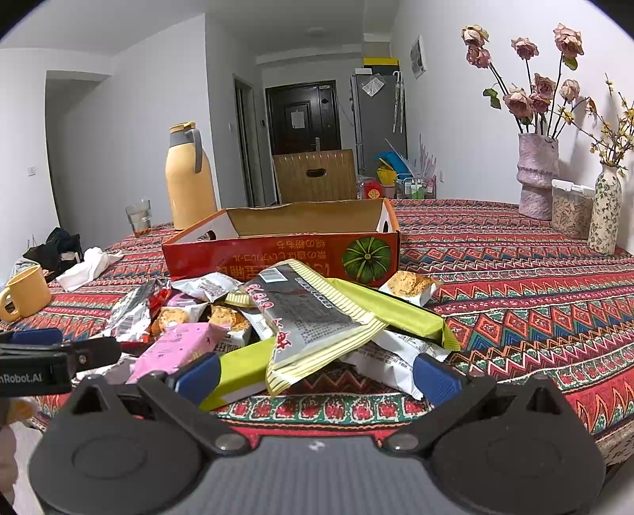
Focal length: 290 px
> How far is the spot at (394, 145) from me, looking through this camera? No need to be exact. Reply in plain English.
That's 2.9 m.
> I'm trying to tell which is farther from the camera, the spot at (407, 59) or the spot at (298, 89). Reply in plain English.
My answer is the spot at (298, 89).
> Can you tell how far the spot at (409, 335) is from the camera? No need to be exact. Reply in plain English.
The spot at (409, 335) sits about 0.2 m away.
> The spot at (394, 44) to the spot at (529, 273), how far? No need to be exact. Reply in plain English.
Somewhere around 3.6 m.
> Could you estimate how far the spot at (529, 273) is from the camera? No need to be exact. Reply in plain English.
I'd estimate 0.4 m.
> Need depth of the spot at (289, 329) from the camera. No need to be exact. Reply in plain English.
Somewhere near 0.2 m.
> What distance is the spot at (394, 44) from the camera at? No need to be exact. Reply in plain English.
2.5 m from the camera.
